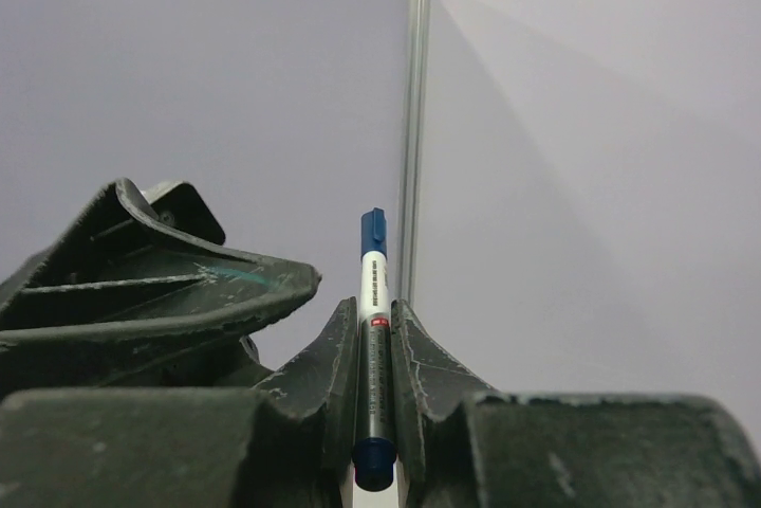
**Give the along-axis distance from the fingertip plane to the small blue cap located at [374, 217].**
approximately 6.5 centimetres

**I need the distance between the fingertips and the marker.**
approximately 5.6 centimetres

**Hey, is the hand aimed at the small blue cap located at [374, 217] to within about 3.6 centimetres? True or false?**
true

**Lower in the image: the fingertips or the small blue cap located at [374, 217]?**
the fingertips

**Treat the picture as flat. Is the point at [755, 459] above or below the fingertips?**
below

